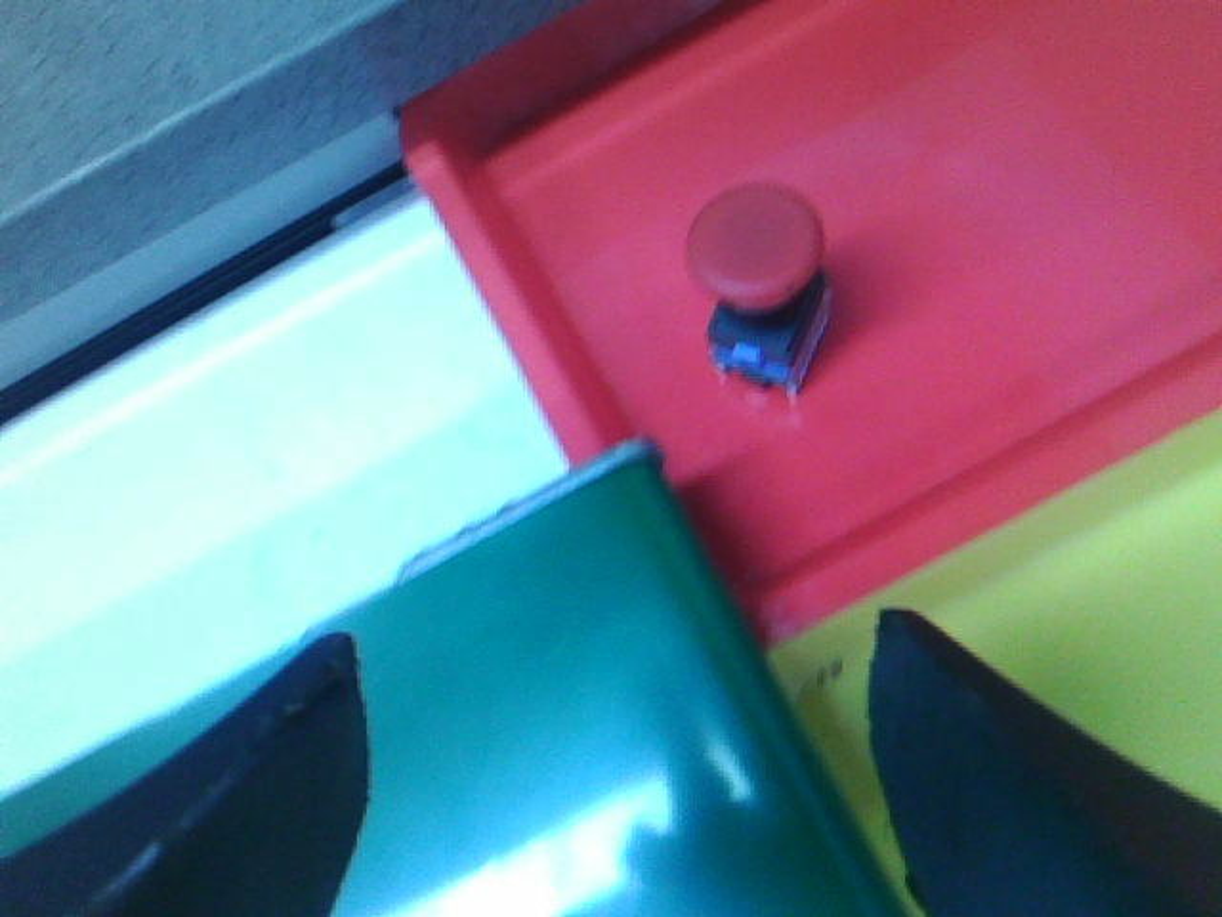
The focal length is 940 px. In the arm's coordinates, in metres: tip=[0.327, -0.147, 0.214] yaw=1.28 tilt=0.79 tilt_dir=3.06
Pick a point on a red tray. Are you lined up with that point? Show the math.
Red tray: pixel (1007, 163)
Spot straight below the gripper: (737, 764)
Error right in the picture ≈ 0.104 m
Error up in the picture ≈ 0.200 m
Picture right, in the arm's axes = (cos(yaw), sin(yaw)) = (cos(1.28), sin(1.28)) = (0.287, 0.958)
Picture up, in the arm's axes = (-sin(yaw), cos(yaw)) = (-0.958, 0.287)
Move = error right × picture right + error up × picture up = 0.104 × (0.287, 0.958) + 0.200 × (-0.958, 0.287) = (-0.162, 0.157) m
New position = tip + move = (0.327, -0.147) + (-0.162, 0.157) = (0.165, 0.010) m
Distance to move = √((-0.162)² + 0.157²) = 0.226 m
Lined up (within 0.02 m)? 0.226 ≥ 0.02, so no
